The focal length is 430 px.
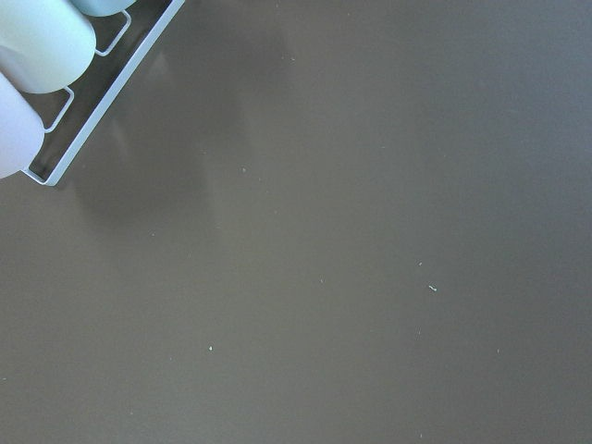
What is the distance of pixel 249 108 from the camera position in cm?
39.2

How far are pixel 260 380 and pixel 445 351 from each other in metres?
0.166

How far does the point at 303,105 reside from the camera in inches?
15.35

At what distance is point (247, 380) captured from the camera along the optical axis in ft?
1.267

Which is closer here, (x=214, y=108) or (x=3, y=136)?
(x=3, y=136)

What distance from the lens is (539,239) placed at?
1.241ft

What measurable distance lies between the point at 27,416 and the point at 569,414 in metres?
0.487

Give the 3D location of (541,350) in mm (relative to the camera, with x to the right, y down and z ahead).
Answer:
(215, 110, 376)

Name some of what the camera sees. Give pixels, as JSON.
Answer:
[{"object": "wire cup rack", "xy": [55, 139]}]

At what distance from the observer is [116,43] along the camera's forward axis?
1.295 feet

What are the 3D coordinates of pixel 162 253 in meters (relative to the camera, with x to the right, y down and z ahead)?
(-0.122, 0.027, 0.392)

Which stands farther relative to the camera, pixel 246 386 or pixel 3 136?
pixel 246 386

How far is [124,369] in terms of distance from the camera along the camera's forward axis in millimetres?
391

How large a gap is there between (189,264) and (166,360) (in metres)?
0.089

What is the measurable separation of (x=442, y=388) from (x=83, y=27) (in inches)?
16.14

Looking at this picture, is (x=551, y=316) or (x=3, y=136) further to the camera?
(x=551, y=316)

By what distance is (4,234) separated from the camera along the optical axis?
0.399 metres

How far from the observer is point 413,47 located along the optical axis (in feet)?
1.270
